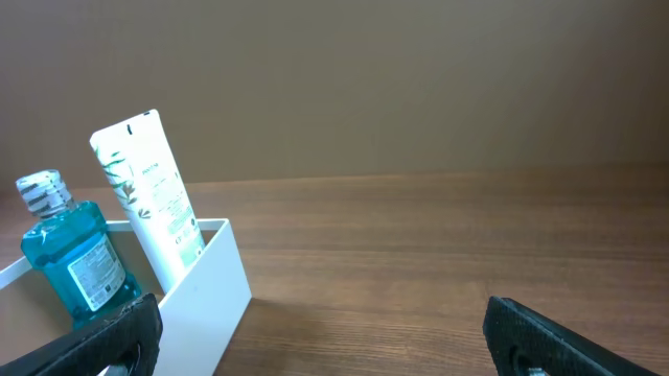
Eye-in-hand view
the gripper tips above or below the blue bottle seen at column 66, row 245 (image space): Below.
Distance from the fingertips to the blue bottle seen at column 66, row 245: 312 mm.
